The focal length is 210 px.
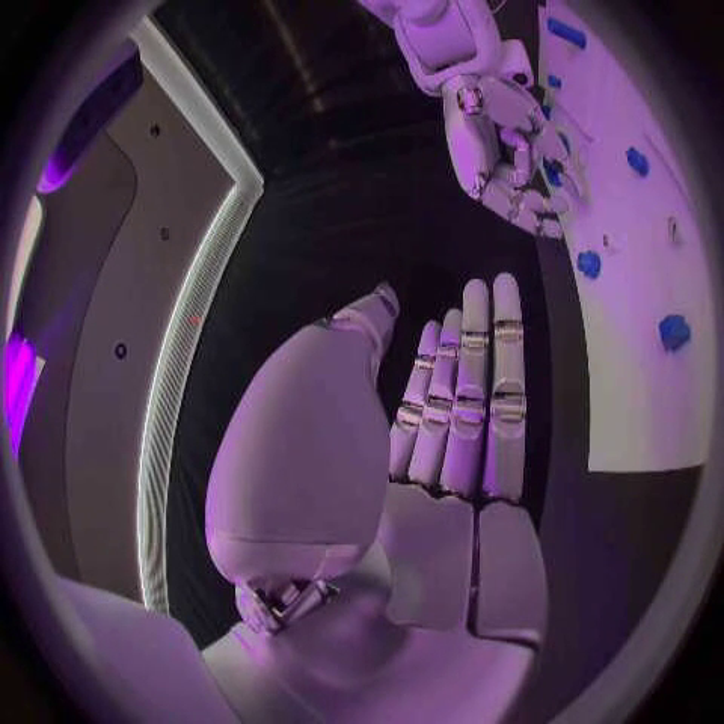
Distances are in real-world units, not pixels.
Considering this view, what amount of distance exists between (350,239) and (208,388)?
937 millimetres

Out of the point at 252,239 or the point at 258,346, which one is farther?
the point at 252,239

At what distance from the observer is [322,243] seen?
87.3 cm

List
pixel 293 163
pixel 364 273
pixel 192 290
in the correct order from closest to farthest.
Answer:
1. pixel 364 273
2. pixel 192 290
3. pixel 293 163

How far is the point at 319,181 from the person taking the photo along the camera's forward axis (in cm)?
106.1

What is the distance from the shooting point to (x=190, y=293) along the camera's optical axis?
97.4 centimetres

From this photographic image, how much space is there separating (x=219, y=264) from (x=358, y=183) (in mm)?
990

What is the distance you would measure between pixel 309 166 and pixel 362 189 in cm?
63.1

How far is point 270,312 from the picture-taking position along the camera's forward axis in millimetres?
855

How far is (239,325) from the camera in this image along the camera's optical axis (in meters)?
0.915

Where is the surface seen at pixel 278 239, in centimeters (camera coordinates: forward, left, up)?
(100.7, 49.3, 55.8)

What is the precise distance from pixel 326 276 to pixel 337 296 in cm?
10.9

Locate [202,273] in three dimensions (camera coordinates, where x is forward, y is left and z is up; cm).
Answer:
(102.0, 105.6, 46.1)

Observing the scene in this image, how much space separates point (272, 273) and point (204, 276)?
59.0cm

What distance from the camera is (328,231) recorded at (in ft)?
2.900

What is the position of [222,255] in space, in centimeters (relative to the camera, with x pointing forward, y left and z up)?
(110.9, 97.5, 58.2)

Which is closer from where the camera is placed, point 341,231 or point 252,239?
point 341,231

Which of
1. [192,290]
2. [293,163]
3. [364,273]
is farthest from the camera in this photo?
[293,163]

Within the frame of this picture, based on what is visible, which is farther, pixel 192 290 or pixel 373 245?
pixel 192 290

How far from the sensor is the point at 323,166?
3.624 ft

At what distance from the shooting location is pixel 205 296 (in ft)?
3.454

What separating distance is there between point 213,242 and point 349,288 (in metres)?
1.090

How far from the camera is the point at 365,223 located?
0.819 metres
